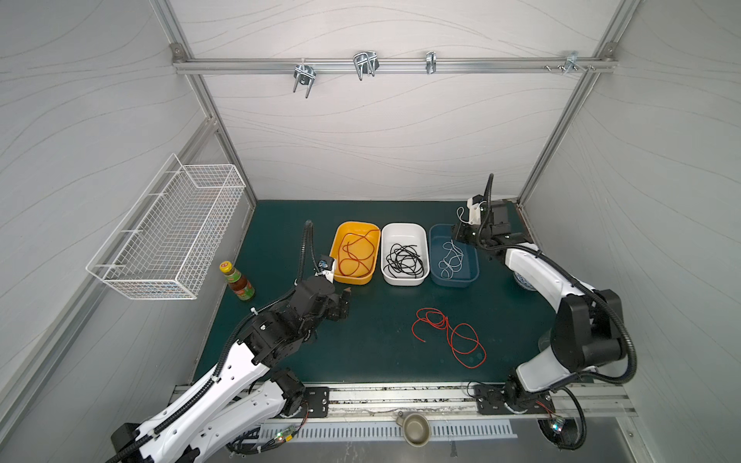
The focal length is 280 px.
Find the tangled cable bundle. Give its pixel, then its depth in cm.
(462, 340), 85.8 cm
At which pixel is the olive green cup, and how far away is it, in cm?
(417, 428), 70.3 cm
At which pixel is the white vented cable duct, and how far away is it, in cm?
(300, 433), 70.8 cm
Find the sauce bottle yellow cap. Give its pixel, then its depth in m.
(239, 284), 0.853 m
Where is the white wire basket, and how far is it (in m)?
(167, 245), 0.693 m
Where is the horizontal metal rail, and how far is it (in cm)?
(180, 66), 78.6 cm
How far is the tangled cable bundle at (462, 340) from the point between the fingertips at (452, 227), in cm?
34.9
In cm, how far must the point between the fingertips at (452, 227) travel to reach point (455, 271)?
18.4
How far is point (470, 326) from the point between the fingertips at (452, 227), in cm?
31.8
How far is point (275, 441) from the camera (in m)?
0.678
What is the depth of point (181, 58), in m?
0.779
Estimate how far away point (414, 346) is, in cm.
84.5
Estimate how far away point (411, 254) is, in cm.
105.8
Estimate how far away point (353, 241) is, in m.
1.085
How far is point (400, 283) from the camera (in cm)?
98.0
